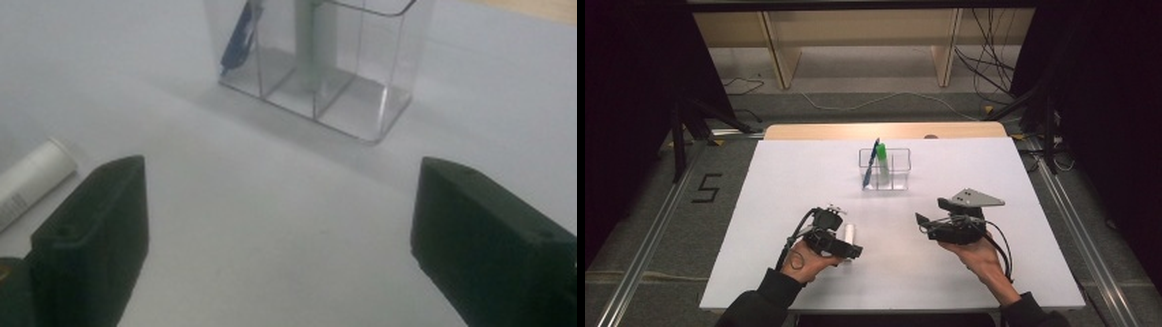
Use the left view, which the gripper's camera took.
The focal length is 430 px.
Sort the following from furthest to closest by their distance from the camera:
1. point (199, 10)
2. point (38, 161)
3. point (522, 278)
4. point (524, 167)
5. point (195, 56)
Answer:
1. point (199, 10)
2. point (195, 56)
3. point (524, 167)
4. point (38, 161)
5. point (522, 278)

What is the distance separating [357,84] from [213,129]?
0.321ft

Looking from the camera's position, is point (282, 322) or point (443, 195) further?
point (282, 322)

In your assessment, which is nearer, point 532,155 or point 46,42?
point 532,155

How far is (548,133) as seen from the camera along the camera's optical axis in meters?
0.273

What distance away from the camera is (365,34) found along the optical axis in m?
0.215

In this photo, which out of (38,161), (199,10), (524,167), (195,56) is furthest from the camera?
(199,10)

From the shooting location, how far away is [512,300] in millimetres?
75

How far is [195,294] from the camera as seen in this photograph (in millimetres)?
203

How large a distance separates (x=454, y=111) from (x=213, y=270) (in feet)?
0.600

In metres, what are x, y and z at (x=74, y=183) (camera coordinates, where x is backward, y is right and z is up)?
(-0.249, -0.131, -0.012)

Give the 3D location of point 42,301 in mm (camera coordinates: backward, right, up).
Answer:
(-63, -38, -22)

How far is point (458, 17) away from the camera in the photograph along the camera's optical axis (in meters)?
0.362

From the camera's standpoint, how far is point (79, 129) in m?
0.281

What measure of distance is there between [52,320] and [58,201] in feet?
0.660

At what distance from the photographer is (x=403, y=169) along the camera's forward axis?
255mm

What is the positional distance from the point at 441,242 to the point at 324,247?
0.131m

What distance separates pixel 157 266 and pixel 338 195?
0.104 metres

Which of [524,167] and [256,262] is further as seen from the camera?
[524,167]

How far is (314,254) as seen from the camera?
0.218m

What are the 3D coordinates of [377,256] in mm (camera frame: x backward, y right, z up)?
(-217, 43, -46)

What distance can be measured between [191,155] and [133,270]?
7.23 inches

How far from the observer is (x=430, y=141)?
269 mm
